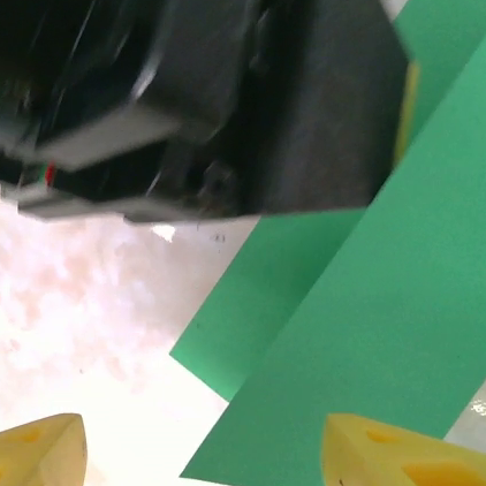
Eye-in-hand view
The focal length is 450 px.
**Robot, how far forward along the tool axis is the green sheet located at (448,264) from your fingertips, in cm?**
2.6 cm

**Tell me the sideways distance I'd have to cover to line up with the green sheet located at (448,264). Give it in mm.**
Right: 57 mm

